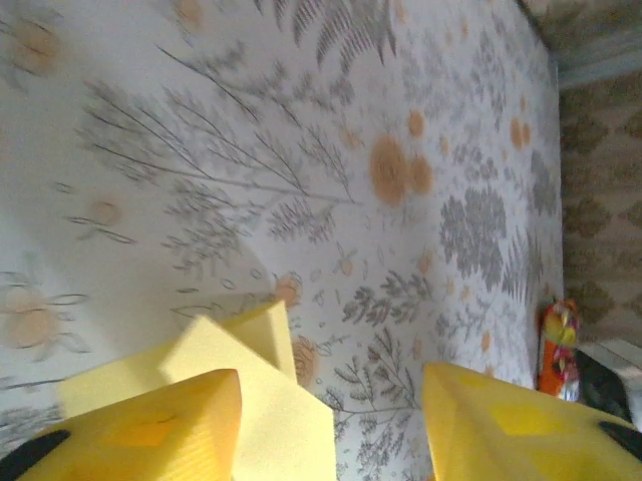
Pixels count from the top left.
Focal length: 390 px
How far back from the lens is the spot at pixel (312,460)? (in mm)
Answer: I'd say 176 mm.
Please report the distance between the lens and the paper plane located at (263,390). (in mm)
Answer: It's roughly 153 mm from the lens.
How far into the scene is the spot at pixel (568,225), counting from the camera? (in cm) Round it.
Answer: Looks like 66 cm.
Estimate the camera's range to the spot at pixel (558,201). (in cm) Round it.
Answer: 60 cm, roughly.
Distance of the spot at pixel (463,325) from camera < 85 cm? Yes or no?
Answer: yes
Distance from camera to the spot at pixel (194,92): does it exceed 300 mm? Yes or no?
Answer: no
